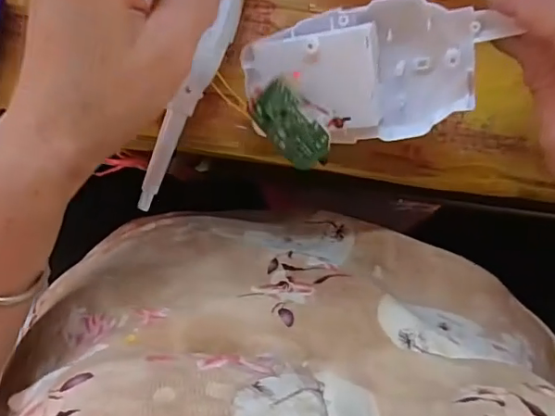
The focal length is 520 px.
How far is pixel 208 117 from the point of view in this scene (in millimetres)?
311

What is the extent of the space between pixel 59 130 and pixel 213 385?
117 millimetres

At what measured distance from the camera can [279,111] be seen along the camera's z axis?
0.255m

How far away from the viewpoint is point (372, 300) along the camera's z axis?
0.923ft

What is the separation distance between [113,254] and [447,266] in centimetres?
20.8

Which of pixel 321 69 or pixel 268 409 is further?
pixel 321 69

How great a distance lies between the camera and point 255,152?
0.323 m

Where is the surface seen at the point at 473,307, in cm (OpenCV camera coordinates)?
(10.8, 5.6, 29.6)

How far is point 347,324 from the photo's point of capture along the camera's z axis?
267 millimetres

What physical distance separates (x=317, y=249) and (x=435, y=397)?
142mm

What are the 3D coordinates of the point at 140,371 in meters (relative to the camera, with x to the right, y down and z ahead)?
(-0.053, 0.063, 0.196)

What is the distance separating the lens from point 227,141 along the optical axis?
0.318 metres

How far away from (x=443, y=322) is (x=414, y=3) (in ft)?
0.539

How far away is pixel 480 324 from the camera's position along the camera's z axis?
0.287 meters

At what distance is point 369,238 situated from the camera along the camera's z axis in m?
0.333

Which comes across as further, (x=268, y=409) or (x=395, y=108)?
(x=395, y=108)

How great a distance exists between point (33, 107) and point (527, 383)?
0.233 metres

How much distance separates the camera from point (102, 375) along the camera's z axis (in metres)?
0.196

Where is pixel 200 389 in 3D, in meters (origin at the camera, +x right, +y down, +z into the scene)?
(-0.029, 0.067, 0.190)

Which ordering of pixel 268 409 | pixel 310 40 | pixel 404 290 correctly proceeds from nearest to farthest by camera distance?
pixel 268 409
pixel 310 40
pixel 404 290

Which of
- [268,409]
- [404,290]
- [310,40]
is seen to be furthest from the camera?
[404,290]

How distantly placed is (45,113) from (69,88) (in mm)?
15
